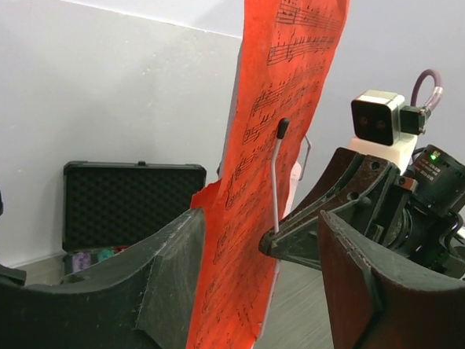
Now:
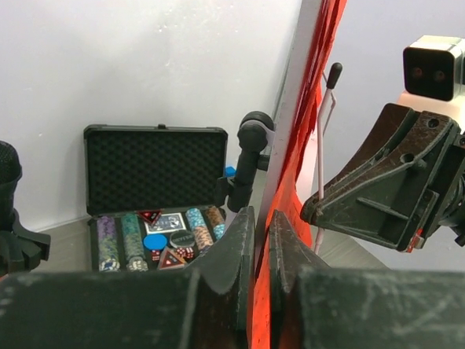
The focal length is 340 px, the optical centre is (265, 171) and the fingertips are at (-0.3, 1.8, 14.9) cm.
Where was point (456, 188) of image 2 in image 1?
[400, 222]
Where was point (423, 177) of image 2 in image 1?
[368, 212]
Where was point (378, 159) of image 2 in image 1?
[329, 197]
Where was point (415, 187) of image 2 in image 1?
[362, 221]
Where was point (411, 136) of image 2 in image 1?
[357, 176]
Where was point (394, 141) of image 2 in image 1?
[343, 180]
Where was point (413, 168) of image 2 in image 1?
[359, 205]
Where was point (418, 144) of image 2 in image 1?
[362, 183]
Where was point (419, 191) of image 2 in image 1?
[365, 225]
